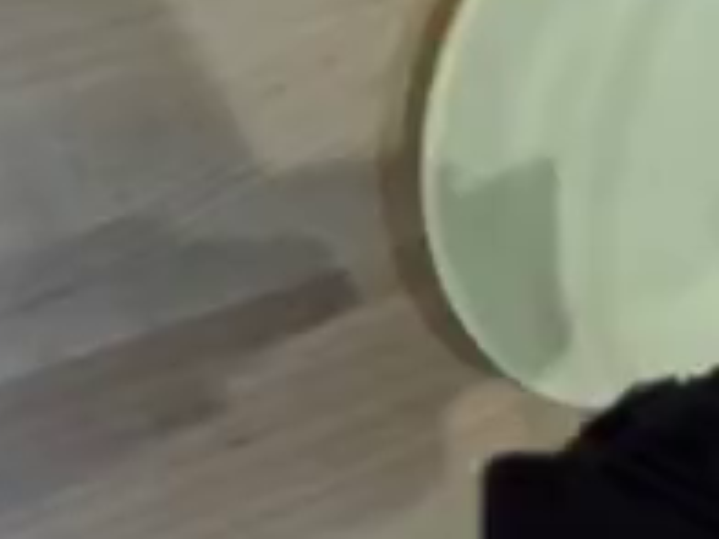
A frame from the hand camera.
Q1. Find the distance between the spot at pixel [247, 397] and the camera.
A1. About 24.1cm.

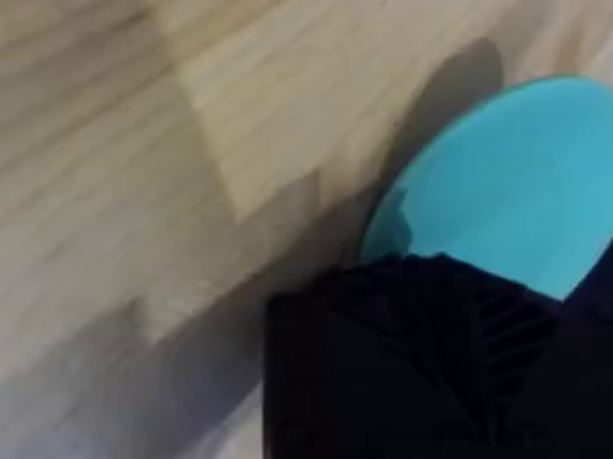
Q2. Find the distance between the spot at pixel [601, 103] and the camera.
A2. About 20.1cm.

